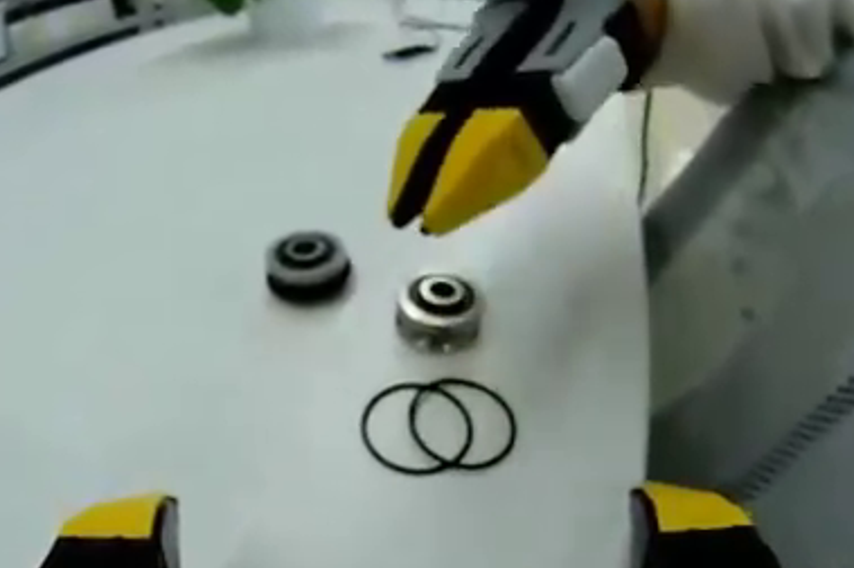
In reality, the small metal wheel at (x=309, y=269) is 4.2 centimetres wide.
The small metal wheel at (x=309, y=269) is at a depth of 23.1 centimetres.
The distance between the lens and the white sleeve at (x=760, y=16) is 19.1 centimetres.
